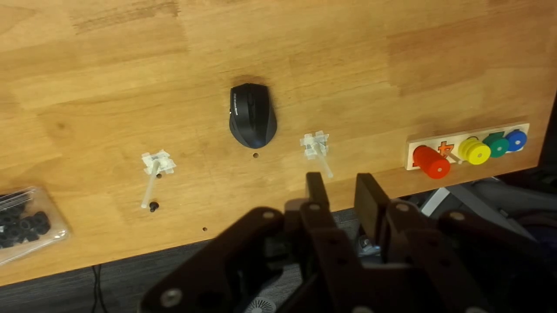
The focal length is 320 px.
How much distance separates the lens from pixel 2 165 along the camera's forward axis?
477 mm

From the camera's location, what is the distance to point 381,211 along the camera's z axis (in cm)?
13.3

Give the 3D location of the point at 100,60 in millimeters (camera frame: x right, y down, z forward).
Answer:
(-239, -131, 425)

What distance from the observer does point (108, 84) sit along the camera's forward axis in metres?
0.441

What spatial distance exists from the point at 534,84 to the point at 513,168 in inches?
6.41

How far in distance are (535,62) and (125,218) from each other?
0.718 m

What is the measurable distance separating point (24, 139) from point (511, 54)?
741mm

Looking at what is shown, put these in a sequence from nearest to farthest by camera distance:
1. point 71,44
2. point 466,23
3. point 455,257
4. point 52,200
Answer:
point 455,257, point 71,44, point 466,23, point 52,200

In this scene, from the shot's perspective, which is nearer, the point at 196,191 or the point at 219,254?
the point at 219,254

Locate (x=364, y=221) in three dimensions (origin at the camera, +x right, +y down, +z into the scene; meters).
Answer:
(0.041, 0.031, 0.156)

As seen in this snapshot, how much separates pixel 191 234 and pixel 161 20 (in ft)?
1.190

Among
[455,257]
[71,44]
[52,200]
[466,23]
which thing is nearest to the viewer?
[455,257]

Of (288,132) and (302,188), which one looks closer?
(288,132)

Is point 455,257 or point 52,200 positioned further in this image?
point 52,200

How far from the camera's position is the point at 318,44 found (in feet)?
1.478

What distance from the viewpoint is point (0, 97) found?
1.414 ft

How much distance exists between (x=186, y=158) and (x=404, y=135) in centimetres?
36.1

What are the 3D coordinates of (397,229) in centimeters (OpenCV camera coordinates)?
(4.2, 2.5, 11.3)

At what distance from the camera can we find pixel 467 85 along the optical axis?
1.673 ft

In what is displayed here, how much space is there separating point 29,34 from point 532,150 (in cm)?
81.3

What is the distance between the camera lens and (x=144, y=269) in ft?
5.262

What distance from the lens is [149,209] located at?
0.546m

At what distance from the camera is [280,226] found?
0.118m
